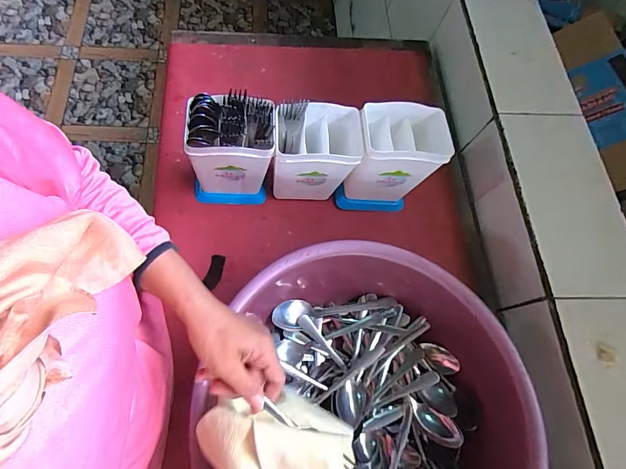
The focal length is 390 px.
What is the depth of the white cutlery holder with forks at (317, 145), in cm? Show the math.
Edges: (317, 101), (317, 200)
True size across the line of sight ≈ 15.7 cm
Apparent size = 200 − 101 = 99 px
Depth = focal length × true size / apparent size = 390 × 15.7 / 99 = 61.8 cm
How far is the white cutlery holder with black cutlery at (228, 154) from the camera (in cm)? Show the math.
Edges: (230, 90), (230, 204)
True size across the line of sight ≈ 17.4 cm
Apparent size = 204 − 90 = 114 px
Depth = focal length × true size / apparent size = 390 × 17.4 / 114 = 59.5 cm
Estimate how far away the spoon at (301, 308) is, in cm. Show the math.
Edges: (273, 309), (393, 306)
True size across the line of sight ≈ 17.6 cm
Apparent size = √((393 − 273)² + (309 − 306)²) = 120 px
Depth = focal length × true size / apparent size = 390 × 17.6 / 120 = 57.2 cm
